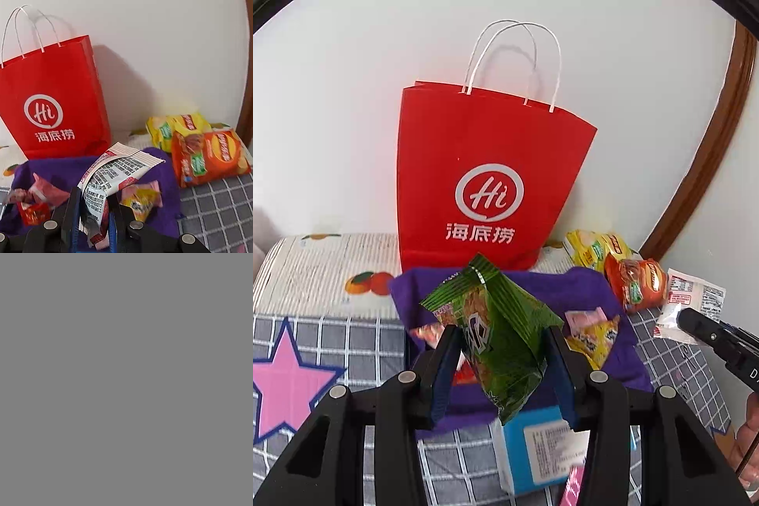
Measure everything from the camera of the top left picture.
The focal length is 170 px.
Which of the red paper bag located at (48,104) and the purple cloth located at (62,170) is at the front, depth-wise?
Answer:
the red paper bag
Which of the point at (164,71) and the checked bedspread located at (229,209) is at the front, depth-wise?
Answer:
the checked bedspread located at (229,209)
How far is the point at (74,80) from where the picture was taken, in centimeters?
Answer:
around 28.3 cm
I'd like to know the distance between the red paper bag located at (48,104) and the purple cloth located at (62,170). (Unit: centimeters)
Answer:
around 15.6 cm
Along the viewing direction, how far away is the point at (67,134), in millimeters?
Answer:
around 350 mm
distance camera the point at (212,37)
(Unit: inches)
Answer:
around 14.7 in
